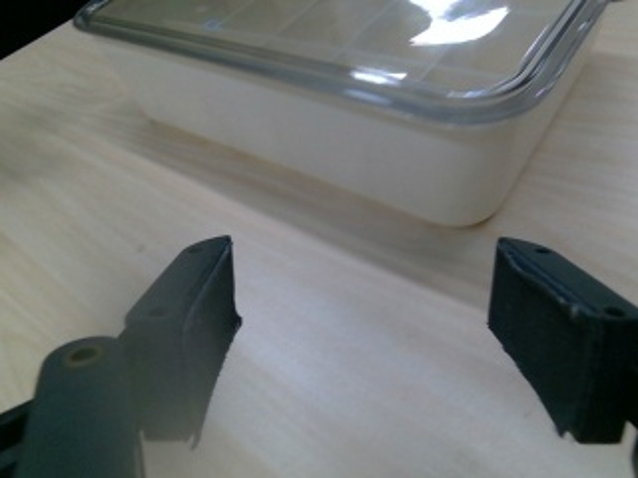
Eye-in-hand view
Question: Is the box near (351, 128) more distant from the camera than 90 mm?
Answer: yes

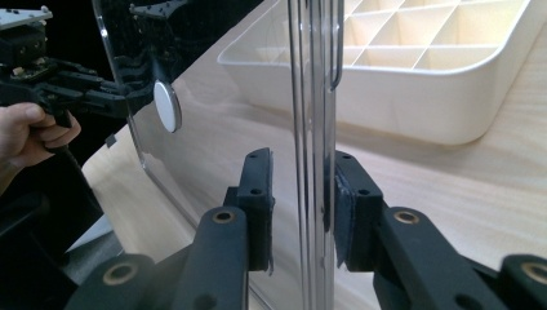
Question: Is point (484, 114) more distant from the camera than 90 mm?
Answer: yes

